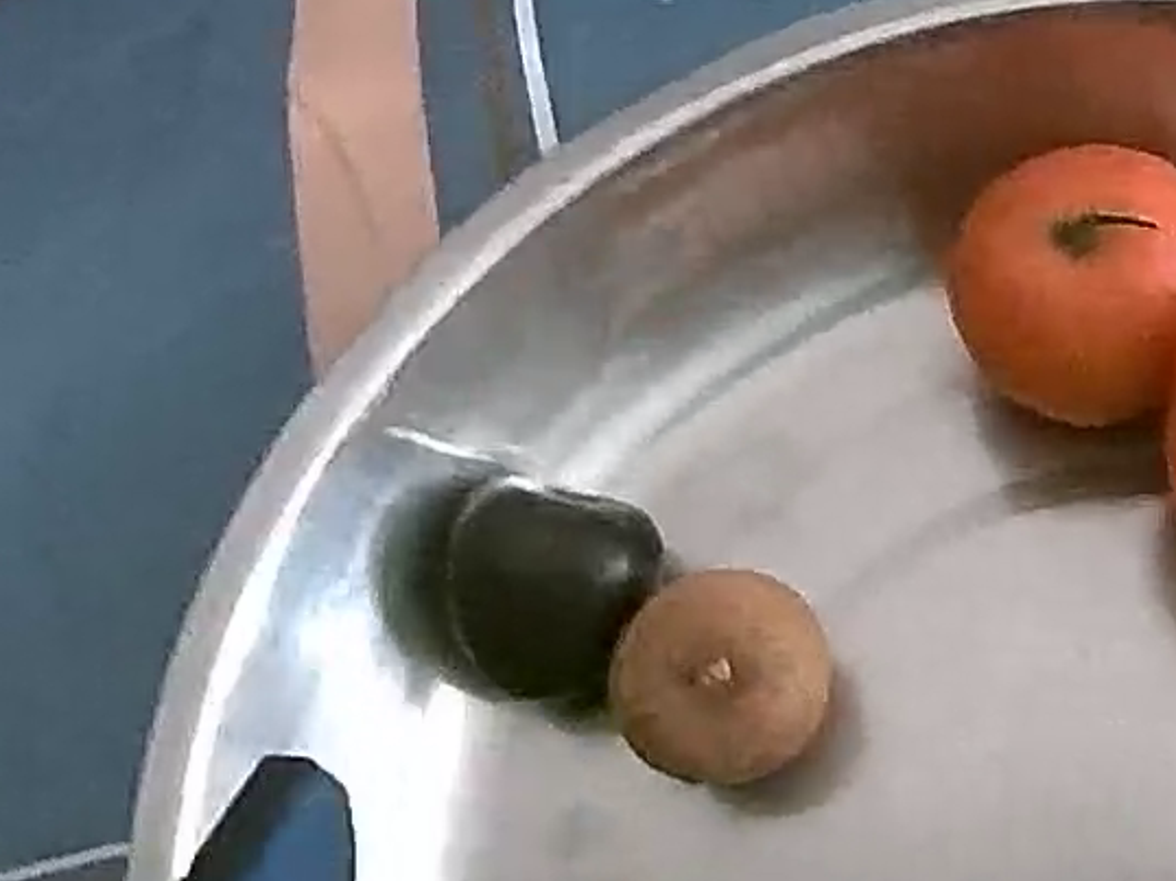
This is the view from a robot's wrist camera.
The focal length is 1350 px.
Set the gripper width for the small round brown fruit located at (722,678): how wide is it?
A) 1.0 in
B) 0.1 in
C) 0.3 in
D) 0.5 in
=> A) 1.0 in
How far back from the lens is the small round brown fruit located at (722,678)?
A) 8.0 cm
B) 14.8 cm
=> B) 14.8 cm
